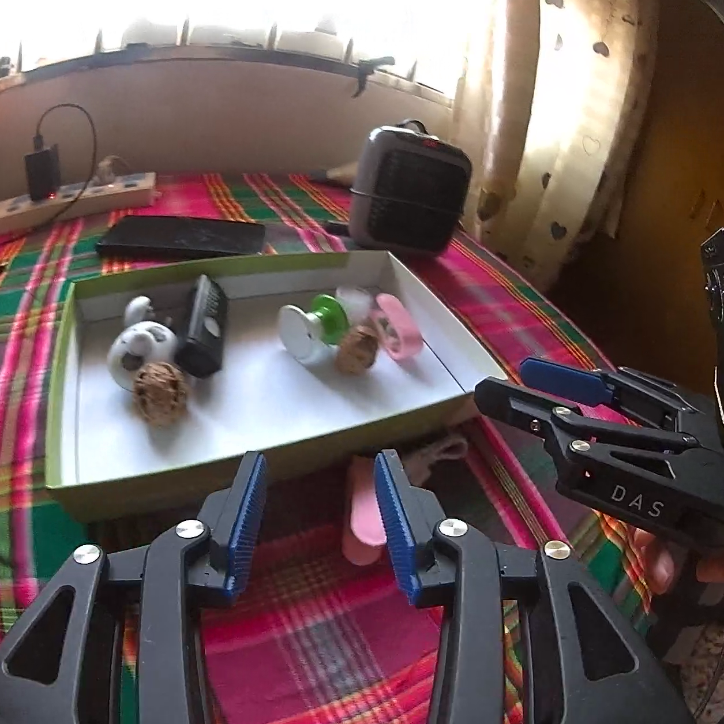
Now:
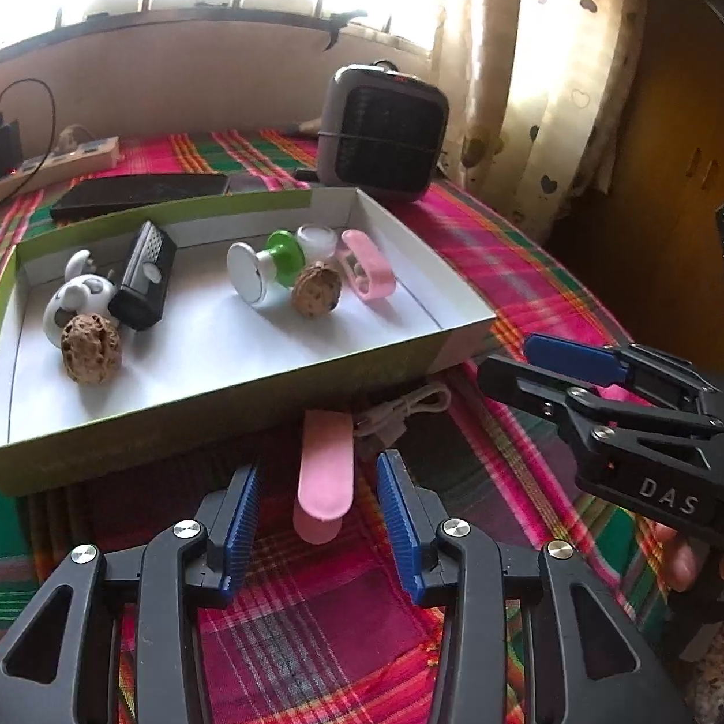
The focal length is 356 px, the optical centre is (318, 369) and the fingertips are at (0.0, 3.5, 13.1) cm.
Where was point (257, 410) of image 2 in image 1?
[311, 458]
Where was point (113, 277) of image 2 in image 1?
[173, 326]
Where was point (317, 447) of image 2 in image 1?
[364, 489]
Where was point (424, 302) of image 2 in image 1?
[446, 361]
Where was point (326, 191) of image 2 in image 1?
[361, 254]
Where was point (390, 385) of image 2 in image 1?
[419, 436]
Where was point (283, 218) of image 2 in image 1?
[323, 278]
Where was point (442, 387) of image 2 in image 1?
[461, 439]
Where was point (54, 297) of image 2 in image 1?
[119, 340]
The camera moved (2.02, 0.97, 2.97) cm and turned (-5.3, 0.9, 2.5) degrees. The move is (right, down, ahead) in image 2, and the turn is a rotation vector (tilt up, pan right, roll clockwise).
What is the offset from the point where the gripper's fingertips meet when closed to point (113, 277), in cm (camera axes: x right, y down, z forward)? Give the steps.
Same point in image 1: (173, 326)
Lens distortion: too large to triangulate
Depth ≈ 17.2 cm
Right of the camera ≈ -11.6 cm
Down from the camera ≈ -5.2 cm
Offset = (right, down, depth) - fingertips = (-11.6, -5.2, 17.2) - (0.0, 3.5, 13.1) = (-11.6, -8.7, 4.1) cm
Is that point where the fingertips would close? no
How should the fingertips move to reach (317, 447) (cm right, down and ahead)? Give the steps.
Same point in image 1: (364, 489)
Lens distortion: too large to triangulate
Depth ≈ 12.0 cm
Right of the camera = (x - centre x) × depth / focal length = (317 - 318) × 12.0 / 356 = 0.0 cm
Down from the camera = (y - centre y) × depth / focal length = (447 - 369) × 12.0 / 356 = 2.6 cm
Offset = (right, down, depth) - fingertips = (0.0, 2.6, 12.0) - (0.0, 3.5, 13.1) = (0.0, -0.9, -1.1) cm
Is that point where the fingertips would close? maybe
